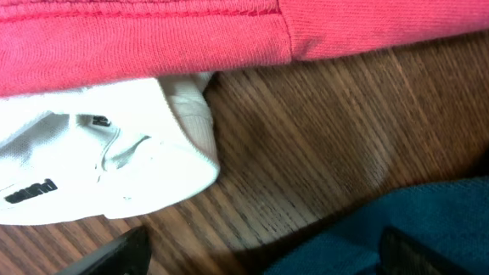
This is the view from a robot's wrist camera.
Question: Could you tell me how far to the left or right the blue cloth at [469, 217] is from the fingers? Round it.
Answer: right: 7 cm

